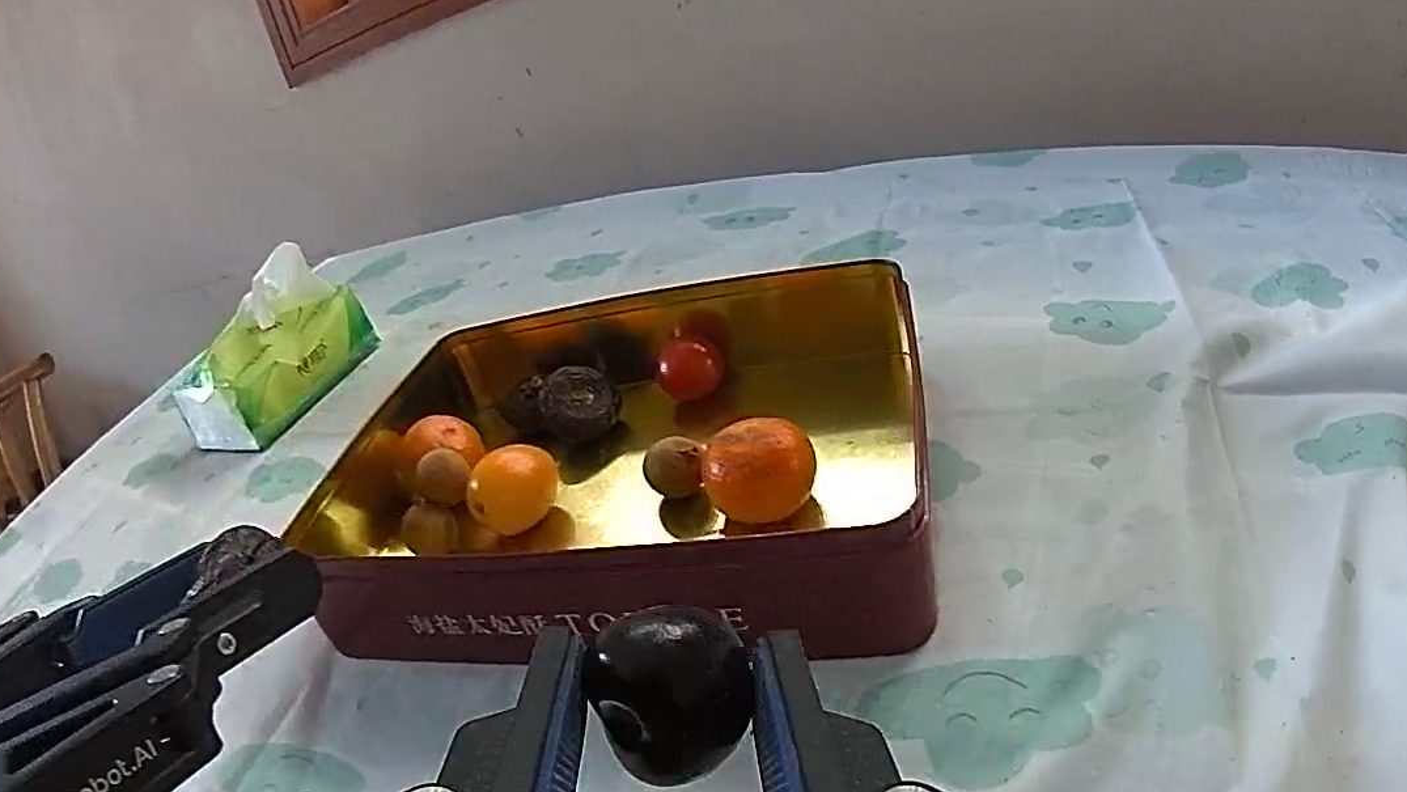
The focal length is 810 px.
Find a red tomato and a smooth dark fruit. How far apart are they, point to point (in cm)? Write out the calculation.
Red tomato: at (690, 369), depth ≈ 37.2 cm
Smooth dark fruit: at (669, 677), depth ≈ 10.8 cm
Offset in the image plane ≈ 6.9 cm
Depth offset = 37.2 - 10.8 = 26.4 cm
Straight-line distance = √(offset in the image plane² + depth offset²) = √(6.9² + 26.4²) = 27.3 cm
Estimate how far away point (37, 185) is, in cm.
133.1
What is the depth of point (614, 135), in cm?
80.3
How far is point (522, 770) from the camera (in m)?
0.083
